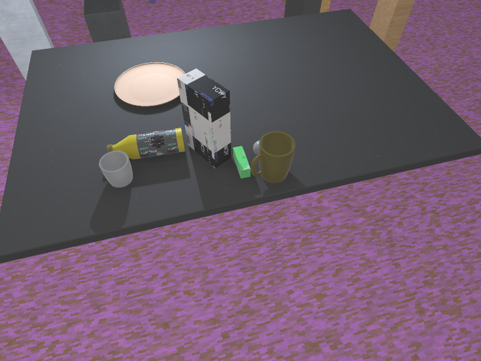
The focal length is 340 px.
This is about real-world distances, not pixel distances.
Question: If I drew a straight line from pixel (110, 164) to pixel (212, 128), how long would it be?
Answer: About 275 millimeters.

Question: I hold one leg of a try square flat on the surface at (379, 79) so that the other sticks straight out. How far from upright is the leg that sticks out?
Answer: About 0°.

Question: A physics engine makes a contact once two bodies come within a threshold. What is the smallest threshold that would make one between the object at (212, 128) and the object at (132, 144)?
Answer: About 10 millimeters.

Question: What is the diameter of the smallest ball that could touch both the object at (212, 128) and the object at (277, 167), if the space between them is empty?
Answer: About 78 millimeters.

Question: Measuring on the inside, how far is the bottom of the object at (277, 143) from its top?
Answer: About 101 millimeters.

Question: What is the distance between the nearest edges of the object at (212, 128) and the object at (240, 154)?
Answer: About 6 millimeters.

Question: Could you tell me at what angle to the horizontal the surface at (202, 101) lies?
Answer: About 90°.

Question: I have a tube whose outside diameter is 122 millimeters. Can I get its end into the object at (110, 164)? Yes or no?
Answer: No.

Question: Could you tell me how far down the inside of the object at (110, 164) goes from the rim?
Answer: About 62 millimeters.

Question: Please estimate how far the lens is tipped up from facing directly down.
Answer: About 38°.

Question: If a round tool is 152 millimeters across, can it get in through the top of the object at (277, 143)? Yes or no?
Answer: No.

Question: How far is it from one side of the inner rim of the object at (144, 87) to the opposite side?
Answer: About 220 millimeters.

